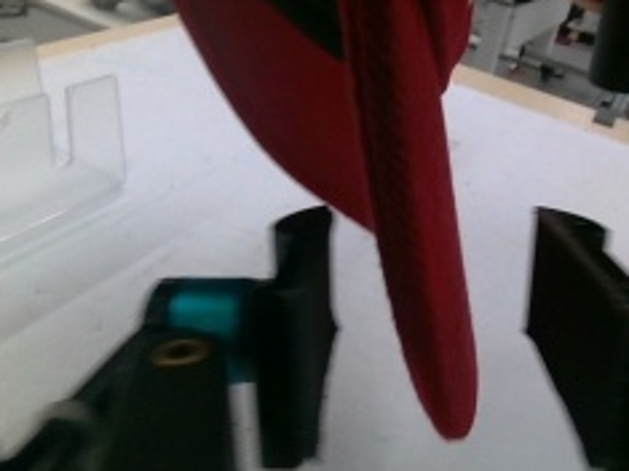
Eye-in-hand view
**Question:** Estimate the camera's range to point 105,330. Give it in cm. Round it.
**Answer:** 26 centimetres

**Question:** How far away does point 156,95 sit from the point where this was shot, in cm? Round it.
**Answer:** 44 centimetres

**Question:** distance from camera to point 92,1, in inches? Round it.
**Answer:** 97 inches

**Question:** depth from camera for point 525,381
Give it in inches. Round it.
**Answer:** 10 inches

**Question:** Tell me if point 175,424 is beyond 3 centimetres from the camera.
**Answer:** Yep

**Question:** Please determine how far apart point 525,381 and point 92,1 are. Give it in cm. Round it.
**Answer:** 264 centimetres

